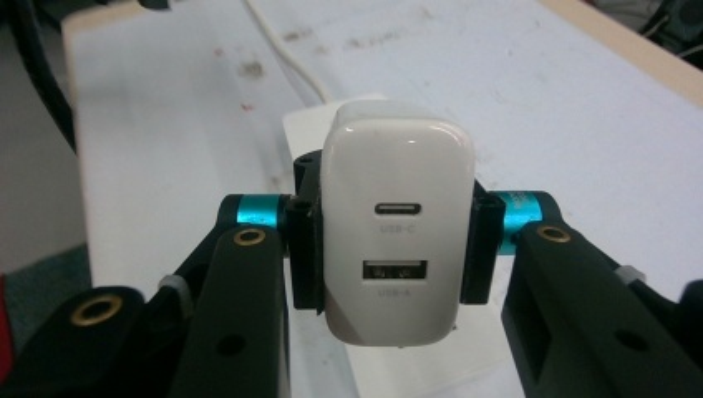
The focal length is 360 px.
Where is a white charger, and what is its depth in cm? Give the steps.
Pixel: (397, 171)
Endpoints: (324, 223), (468, 223)
Size in pixels = 468 - 324 = 144 px
True size ≈ 3.3 cm
Depth = focal length · true size / size in pixels = 360 · 3.3 / 144 = 8.2 cm
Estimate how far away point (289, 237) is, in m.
0.084
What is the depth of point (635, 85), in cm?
33.7
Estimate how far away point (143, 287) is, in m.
0.244
